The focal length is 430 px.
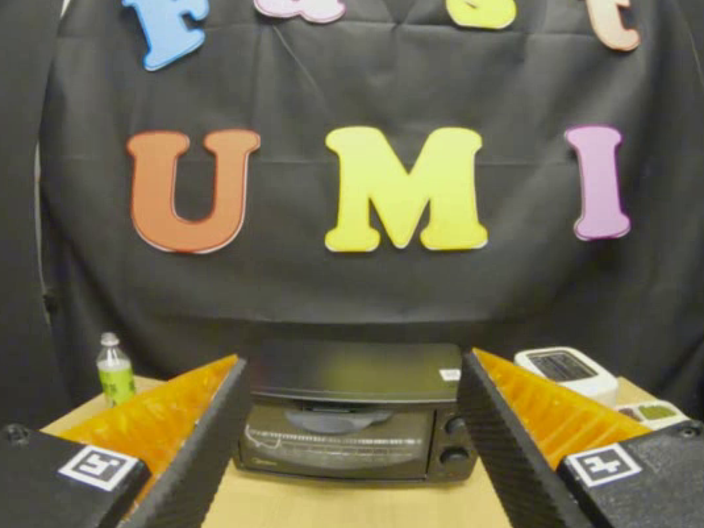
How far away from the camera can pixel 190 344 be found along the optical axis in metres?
0.877

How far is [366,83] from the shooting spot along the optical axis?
0.879 m

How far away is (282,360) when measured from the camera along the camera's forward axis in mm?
630

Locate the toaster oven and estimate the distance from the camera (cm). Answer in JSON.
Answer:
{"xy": [355, 411], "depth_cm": 49.8}

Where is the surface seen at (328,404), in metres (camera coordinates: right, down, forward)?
(-0.029, 0.198, 0.499)

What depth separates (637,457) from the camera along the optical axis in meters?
0.067

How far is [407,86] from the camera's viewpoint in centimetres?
88.2

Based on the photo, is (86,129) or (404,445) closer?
(404,445)

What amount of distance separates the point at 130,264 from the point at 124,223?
0.347ft

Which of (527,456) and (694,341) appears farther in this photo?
(694,341)

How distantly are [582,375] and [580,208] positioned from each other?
47.5cm

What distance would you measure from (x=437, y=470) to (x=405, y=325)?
0.400 metres

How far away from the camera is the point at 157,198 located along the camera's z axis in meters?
0.863

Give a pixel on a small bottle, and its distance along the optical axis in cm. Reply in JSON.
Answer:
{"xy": [113, 370], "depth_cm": 60.7}

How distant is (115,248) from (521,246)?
89.2 centimetres

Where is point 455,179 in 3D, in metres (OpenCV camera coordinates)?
(0.223, -0.202, 0.885)

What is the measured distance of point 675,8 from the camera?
2.679 feet

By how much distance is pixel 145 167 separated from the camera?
2.824ft

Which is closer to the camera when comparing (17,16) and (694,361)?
(17,16)
